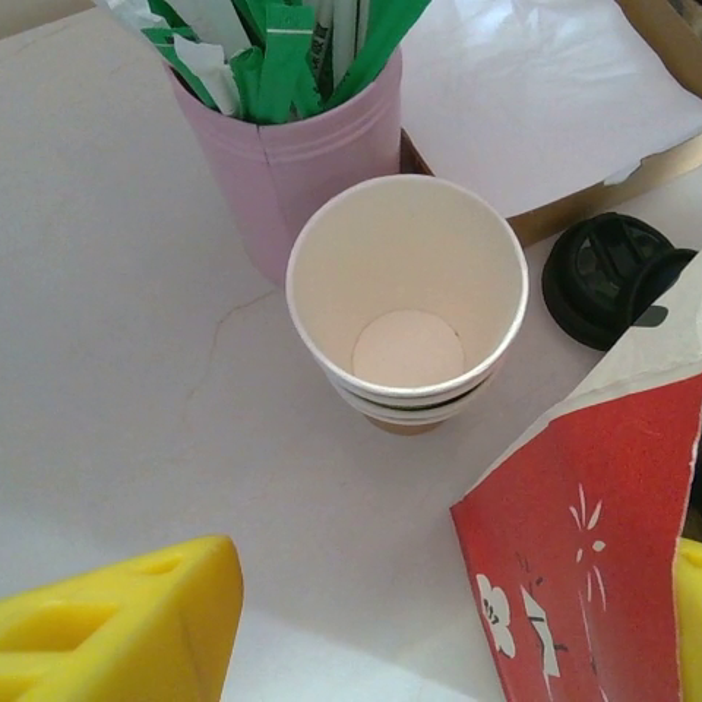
Query: On which side should I place a label so it stays clear of the cardboard box at (655,21), left or right?
Result: Left.
Query: Pushing the cardboard box at (655,21) from its left side in the image, would it travel toward the middle or the edge of the photo?
Result: The edge.
